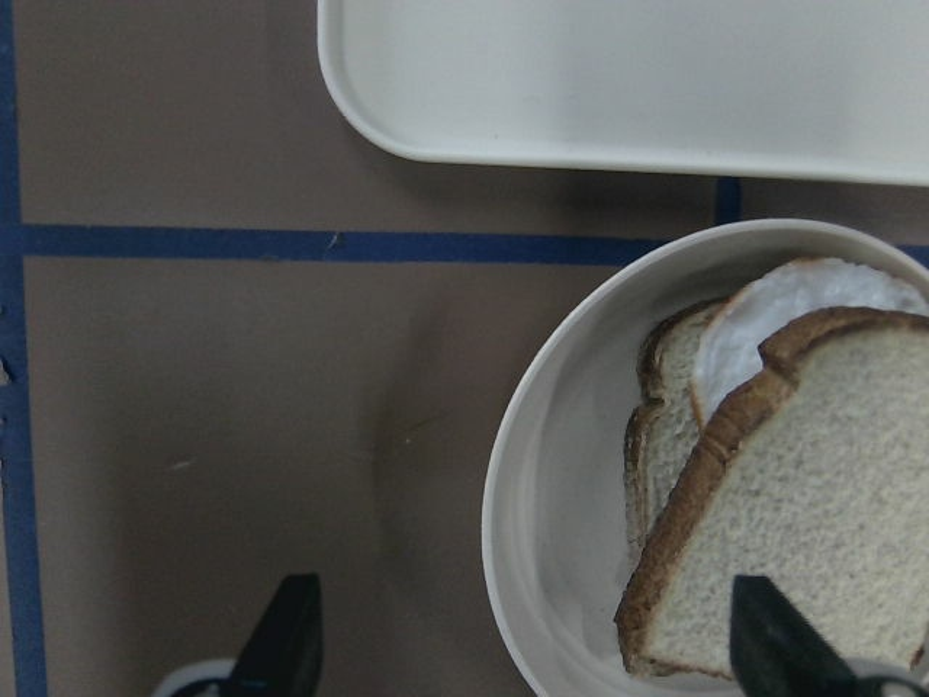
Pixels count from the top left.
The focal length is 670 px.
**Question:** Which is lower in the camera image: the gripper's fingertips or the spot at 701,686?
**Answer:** The spot at 701,686

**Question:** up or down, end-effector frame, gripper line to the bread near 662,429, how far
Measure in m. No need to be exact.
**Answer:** Up: 0.02m

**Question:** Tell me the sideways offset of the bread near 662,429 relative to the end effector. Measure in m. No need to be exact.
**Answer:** Right: 0.05m

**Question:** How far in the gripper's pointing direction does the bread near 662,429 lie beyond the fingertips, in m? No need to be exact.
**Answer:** ~0.07m

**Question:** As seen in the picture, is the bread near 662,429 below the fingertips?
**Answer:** No

